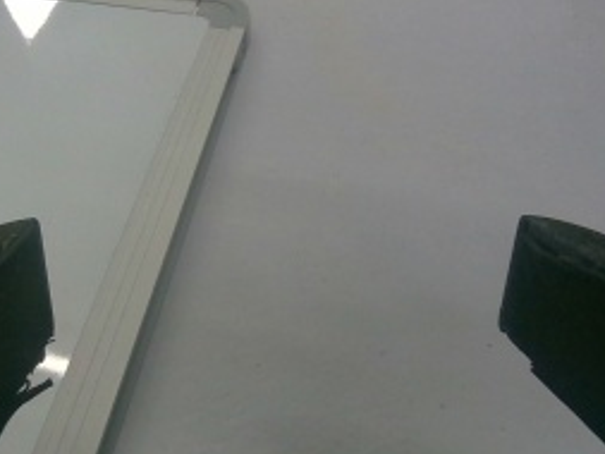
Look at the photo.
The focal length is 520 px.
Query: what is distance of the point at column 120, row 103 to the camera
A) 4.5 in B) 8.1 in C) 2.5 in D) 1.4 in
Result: B) 8.1 in
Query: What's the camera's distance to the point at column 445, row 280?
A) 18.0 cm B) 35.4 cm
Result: A) 18.0 cm
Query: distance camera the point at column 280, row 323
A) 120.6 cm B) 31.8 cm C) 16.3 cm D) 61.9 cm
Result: C) 16.3 cm
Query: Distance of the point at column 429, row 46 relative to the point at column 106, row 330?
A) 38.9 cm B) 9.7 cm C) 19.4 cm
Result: C) 19.4 cm
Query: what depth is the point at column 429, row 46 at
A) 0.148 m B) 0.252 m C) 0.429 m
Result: B) 0.252 m
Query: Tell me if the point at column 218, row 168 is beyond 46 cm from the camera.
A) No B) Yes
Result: A) No
